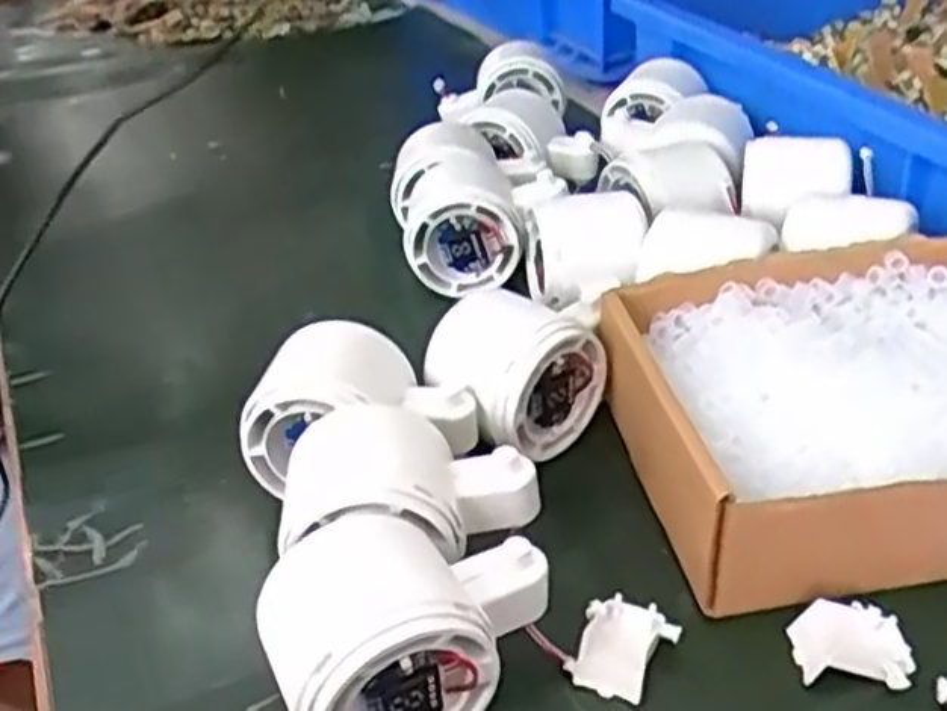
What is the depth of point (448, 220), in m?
0.507
